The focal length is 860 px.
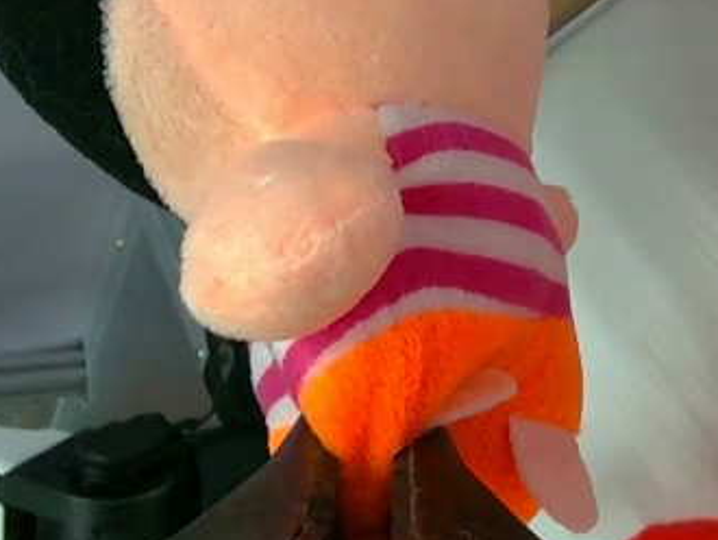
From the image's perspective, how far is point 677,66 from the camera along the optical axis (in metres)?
0.275

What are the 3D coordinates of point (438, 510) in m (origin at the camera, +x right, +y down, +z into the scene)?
(0.008, 0.025, 0.089)

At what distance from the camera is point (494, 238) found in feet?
0.401

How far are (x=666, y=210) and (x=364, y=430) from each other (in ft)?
0.663

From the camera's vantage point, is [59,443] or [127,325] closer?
[59,443]

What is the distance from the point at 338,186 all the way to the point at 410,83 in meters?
0.026

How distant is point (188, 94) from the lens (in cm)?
12.6

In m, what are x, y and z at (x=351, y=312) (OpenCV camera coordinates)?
(-0.001, 0.006, 0.112)

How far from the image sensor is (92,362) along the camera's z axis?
2.514 ft

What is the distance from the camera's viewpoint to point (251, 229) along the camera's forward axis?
107 mm

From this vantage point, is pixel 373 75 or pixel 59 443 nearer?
pixel 373 75

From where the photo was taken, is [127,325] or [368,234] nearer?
[368,234]

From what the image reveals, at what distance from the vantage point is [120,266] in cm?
70.6

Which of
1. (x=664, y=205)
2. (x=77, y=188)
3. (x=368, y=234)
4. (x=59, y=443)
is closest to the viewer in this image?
(x=368, y=234)

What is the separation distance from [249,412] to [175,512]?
3.57 inches

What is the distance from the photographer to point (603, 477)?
30.4 cm

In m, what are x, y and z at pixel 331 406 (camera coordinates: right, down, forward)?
(-0.003, 0.018, 0.111)

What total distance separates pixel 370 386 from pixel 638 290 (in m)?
0.203

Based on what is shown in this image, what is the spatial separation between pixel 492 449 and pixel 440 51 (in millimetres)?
61

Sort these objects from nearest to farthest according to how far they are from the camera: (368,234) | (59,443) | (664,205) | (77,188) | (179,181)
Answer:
1. (368,234)
2. (179,181)
3. (664,205)
4. (59,443)
5. (77,188)

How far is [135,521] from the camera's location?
0.388m

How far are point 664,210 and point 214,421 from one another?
0.946 ft

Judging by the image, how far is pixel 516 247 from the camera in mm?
125
